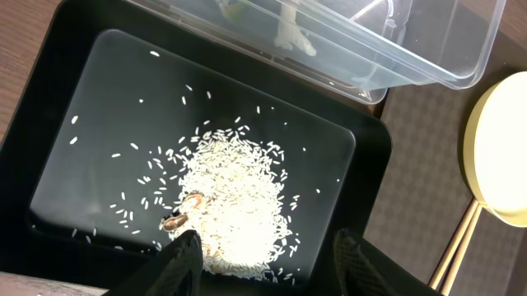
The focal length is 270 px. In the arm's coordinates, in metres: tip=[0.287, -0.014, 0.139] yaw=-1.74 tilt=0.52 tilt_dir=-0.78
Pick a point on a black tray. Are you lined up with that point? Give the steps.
Black tray: pixel (39, 255)
Spot straight below the gripper: (213, 180)
Offset right in the image ~ -0.121 m
Offset up in the image ~ -0.045 m
Image right, in the arm's axes = (cos(yaw), sin(yaw)) = (cos(-1.74), sin(-1.74)) = (-0.168, -0.986)
Image up, in the arm's axes = (-sin(yaw), cos(yaw)) = (0.986, -0.168)
Move = offset right * image right + offset up * image up = -0.121 * (-0.168, -0.986) + (-0.045) * (0.986, -0.168) = (-0.024, 0.127) m
New position = tip + move = (0.287, -0.014) + (-0.024, 0.127) = (0.263, 0.113) m
Distance to move = sqrt((-0.024)**2 + 0.127**2) = 0.129 m
Lined up (within 0.02 m)? 0.129 >= 0.02, so no
